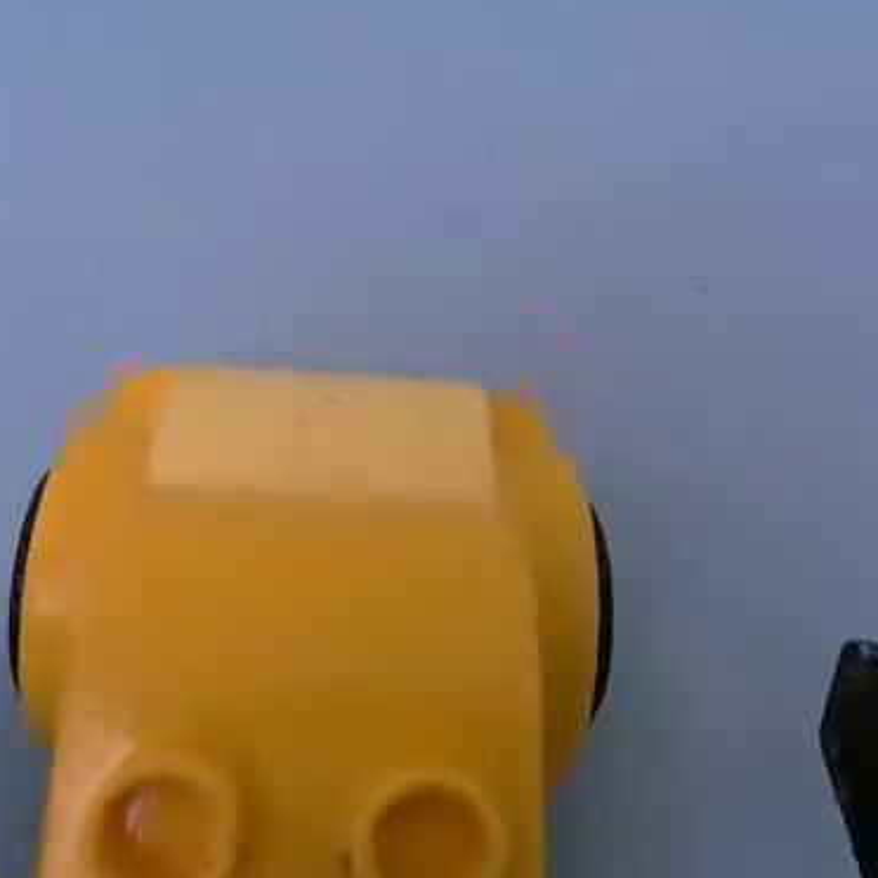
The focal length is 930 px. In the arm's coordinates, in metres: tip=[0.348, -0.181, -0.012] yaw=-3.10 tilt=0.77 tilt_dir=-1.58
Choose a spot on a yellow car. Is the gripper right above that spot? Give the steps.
Yellow car: at (300, 600)
Where the gripper would land: (377, 701)
Gap right in the image ≈ -0.007 m
Gap up in the image ≈ 0.008 m
Image right, in the arm's axes = (cos(yaw), sin(yaw)) = (cos(-3.10), sin(-3.10)) = (-0.999, -0.042)
Image up, in the arm's axes = (-sin(yaw), cos(yaw)) = (0.042, -0.999)
Move = gap right · image right + gap up · image up = -0.007 · (-0.999, -0.042) + 0.008 · (0.042, -0.999) = (0.007, -0.008) m
New position = tip + move = (0.348, -0.181) + (0.007, -0.008) = (0.355, -0.189) m
Length of the move = √(0.007² + (-0.008)²) = 0.011 m
Lined up (within 0.02 m)? 0.011 < 0.02, so yes
